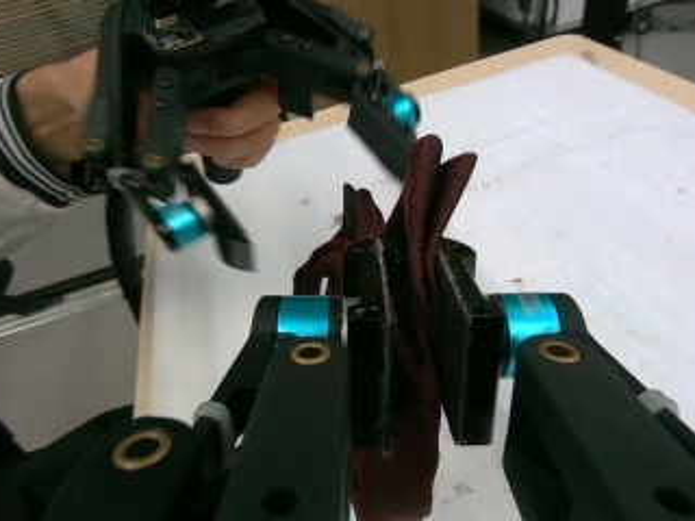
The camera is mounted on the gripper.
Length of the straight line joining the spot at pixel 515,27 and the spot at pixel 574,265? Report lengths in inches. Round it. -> About 83 in
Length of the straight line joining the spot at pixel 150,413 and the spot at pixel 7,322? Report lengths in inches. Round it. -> About 61 in
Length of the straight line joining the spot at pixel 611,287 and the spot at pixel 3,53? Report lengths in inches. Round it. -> About 93 in
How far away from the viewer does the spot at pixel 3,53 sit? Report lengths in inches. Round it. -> About 74 in
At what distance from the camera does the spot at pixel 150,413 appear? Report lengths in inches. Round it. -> About 12 in
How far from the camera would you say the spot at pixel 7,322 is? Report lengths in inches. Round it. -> About 60 in
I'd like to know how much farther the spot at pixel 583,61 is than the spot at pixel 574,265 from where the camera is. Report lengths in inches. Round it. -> About 9 in
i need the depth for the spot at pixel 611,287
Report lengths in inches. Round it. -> About 12 in
